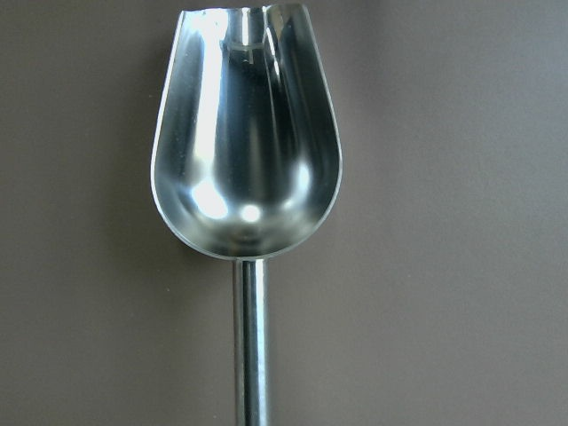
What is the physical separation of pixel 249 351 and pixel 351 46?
17.7 cm

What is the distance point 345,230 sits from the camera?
23.1 cm

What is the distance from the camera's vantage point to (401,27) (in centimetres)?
22.3

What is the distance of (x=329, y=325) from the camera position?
23.4 centimetres

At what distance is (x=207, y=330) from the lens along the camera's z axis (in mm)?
238

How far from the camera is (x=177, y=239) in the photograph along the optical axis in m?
0.237

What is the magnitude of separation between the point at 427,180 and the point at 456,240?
37 millimetres

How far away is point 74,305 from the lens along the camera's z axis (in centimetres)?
24.2

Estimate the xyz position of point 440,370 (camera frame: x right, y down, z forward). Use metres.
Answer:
(0.088, 0.090, 0.232)

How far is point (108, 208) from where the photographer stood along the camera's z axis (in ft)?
0.780

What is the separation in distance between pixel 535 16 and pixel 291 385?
244 mm

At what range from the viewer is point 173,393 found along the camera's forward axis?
9.49 inches

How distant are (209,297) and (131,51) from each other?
147 millimetres

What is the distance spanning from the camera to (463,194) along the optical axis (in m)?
0.226

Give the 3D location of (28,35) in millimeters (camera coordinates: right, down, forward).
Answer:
(-148, -102, 235)

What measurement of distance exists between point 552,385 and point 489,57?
18.5 cm

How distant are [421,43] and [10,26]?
23.4 centimetres

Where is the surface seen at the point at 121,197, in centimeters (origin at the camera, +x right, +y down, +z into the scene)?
(-9.5, -0.8, 23.7)
